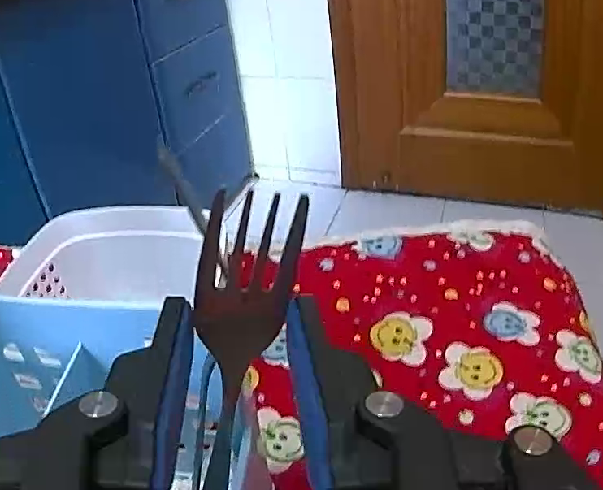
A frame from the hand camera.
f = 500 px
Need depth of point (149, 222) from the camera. 31.1 cm
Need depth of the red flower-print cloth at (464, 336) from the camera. 30.3 cm
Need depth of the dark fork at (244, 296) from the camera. 12.2 cm
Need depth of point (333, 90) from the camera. 133.9 cm
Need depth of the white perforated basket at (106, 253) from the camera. 31.8 cm
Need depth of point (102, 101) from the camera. 87.9 cm
